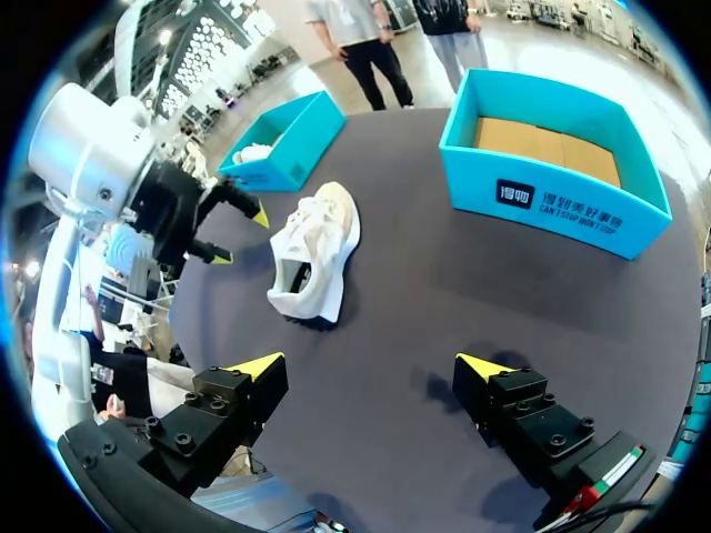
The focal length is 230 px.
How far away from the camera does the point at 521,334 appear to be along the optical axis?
10.76 inches

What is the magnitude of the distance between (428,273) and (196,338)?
0.74 metres

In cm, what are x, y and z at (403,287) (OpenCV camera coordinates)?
(5.2, 2.2, 37.4)

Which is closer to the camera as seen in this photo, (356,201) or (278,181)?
(356,201)

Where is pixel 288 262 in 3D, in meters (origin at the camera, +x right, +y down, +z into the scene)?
(-0.146, -0.019, 0.393)

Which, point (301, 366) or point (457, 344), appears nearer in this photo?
point (457, 344)

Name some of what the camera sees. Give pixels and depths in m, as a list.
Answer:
- shoe (316, 249): 0.360 m

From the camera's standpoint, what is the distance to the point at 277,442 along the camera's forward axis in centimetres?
35.9

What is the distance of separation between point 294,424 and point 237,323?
0.970 ft

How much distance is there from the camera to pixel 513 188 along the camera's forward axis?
26.2 centimetres

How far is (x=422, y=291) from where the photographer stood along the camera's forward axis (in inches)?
14.11

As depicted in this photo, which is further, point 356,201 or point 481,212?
point 356,201

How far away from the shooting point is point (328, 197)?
427mm

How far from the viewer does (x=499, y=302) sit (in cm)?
30.3

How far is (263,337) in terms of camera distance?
46.0 centimetres

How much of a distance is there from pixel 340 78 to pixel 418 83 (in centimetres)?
166.3

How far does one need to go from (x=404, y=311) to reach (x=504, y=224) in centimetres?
21.9

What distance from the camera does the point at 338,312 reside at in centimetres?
40.4
